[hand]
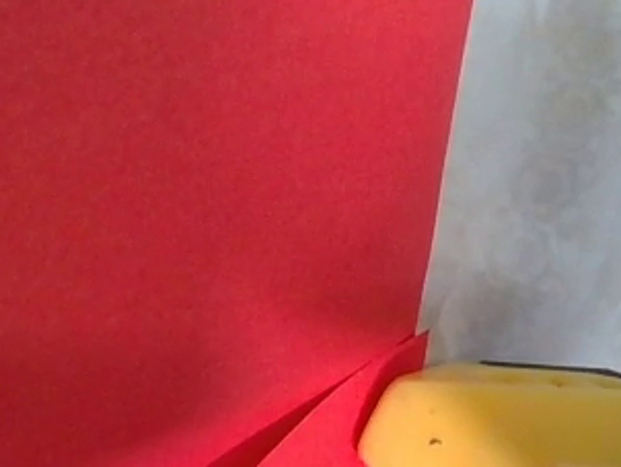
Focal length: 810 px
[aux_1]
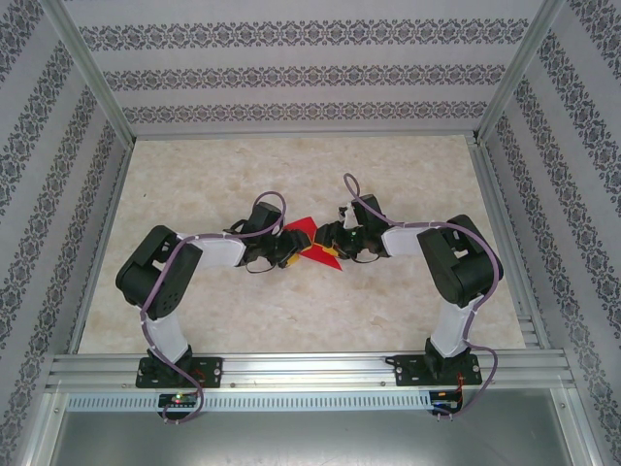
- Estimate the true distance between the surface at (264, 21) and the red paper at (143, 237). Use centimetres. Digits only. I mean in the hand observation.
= 2.9
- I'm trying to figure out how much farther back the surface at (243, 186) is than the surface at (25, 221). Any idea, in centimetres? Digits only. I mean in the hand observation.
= 2.4
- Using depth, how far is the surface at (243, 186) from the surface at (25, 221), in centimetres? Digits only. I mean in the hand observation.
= 3.1
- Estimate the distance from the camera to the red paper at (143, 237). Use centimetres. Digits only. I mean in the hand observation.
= 9.0
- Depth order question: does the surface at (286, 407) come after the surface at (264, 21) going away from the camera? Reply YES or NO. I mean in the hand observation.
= YES.
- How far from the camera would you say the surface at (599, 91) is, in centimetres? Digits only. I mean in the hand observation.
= 18.7
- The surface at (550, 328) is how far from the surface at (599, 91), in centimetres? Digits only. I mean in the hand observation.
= 5.9
